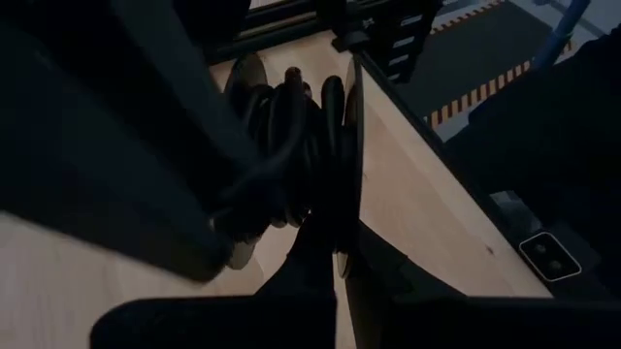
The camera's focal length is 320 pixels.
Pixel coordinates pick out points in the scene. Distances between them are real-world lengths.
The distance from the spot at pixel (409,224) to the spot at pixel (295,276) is 11.7 inches.
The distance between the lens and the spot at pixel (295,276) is 2.6 inches.
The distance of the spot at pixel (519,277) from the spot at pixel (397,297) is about 13.0 inches.
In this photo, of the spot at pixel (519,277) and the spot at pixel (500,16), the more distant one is the spot at pixel (500,16).
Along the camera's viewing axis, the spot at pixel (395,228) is 13.3 inches out.
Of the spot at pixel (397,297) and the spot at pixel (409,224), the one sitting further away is the spot at pixel (409,224).
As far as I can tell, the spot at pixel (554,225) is 11.4 inches from the camera.
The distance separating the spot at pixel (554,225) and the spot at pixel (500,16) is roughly 75.6 inches.
